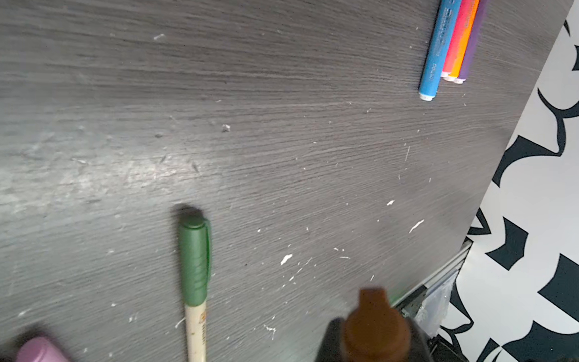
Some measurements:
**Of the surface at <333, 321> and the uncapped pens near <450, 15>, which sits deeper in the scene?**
Probably the uncapped pens near <450, 15>.

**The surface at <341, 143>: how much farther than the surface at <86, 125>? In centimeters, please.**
Around 10.1 centimeters deeper.

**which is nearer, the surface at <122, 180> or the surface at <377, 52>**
The surface at <122, 180>, by the look of it.

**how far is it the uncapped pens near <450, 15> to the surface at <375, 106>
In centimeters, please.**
Best guess: 9.2 centimeters.

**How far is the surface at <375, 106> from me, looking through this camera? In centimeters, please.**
25.8 centimeters, roughly.

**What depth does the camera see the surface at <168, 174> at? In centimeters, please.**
It's about 18.4 centimeters away.

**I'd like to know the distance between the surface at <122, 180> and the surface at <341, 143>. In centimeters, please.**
14.1 centimeters

